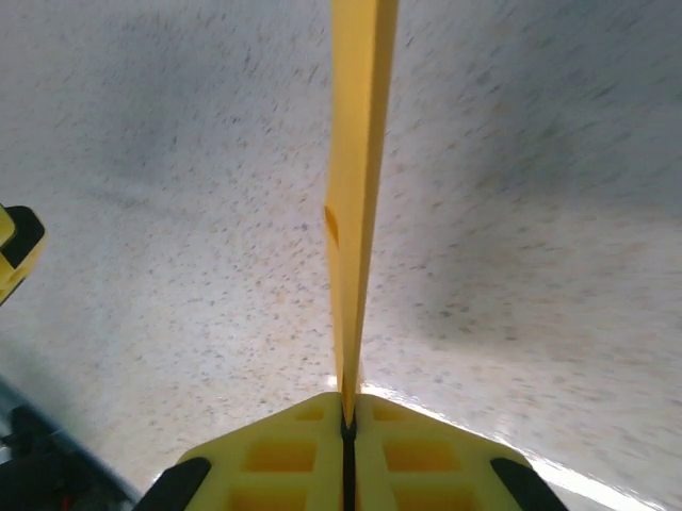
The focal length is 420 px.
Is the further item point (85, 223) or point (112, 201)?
point (85, 223)

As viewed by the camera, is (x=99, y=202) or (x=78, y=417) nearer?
(x=99, y=202)

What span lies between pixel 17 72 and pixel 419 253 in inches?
18.87

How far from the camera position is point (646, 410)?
0.550 feet

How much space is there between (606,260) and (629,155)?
0.043 metres

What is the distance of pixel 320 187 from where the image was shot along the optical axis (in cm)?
24.4

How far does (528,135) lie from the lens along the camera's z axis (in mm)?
185

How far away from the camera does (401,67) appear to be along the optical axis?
21.5cm

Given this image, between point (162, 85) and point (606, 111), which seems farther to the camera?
point (162, 85)

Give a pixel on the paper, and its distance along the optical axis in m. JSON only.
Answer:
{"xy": [348, 410], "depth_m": 0.078}

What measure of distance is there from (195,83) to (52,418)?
1.243 feet

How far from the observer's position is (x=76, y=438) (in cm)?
40.7

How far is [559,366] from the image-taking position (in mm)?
183

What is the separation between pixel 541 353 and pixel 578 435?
3.8 cm

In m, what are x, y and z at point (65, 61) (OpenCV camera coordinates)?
(-0.258, -0.185, 0.384)

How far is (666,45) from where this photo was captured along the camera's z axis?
159mm

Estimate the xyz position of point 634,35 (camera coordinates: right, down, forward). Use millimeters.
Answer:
(116, -89, 164)

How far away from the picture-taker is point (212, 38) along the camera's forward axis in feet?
0.933
